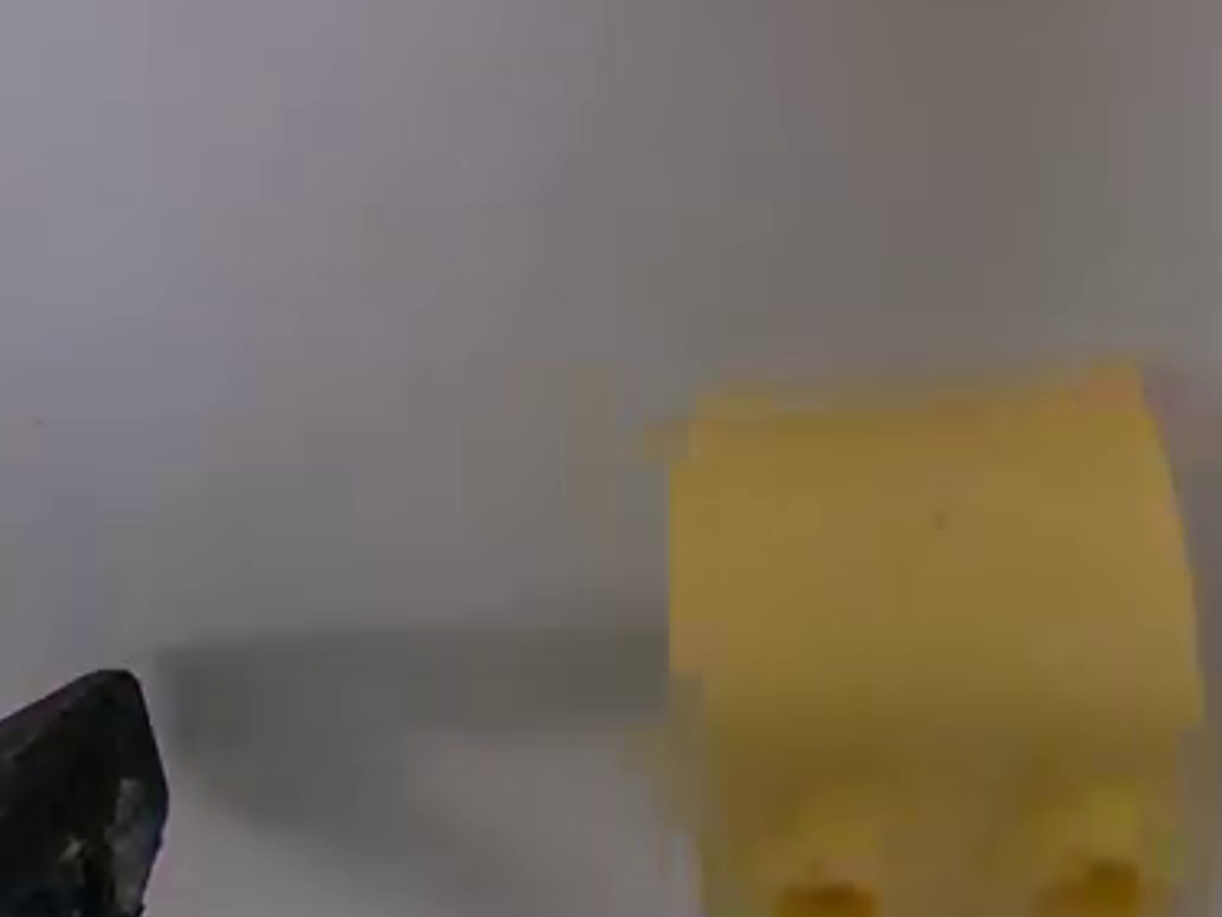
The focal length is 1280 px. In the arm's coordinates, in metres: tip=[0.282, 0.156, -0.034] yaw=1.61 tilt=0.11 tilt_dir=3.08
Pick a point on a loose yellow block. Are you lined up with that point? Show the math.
Loose yellow block: at (934, 567)
Where the gripper would land: (787, 739)
Gap right in the picture ~ 0.008 m
Gap up in the picture ~ 0.024 m
Picture right, in the arm's axes = (cos(yaw), sin(yaw)) = (cos(1.61), sin(1.61)) = (-0.039, 0.999)
Picture up, in the arm's axes = (-sin(yaw), cos(yaw)) = (-0.999, -0.039)
Move = gap right * picture right + gap up * picture up = 0.008 * (-0.039, 0.999) + 0.024 * (-0.999, -0.039) = (-0.024, 0.007) m
Goal = tip + move = (0.282, 0.156) + (-0.024, 0.007) = (0.258, 0.163) m
Distance to move = sqrt((-0.024)**2 + 0.007**2) = 0.025 m
Lined up (within 0.02 m)? 0.025 >= 0.02, so no
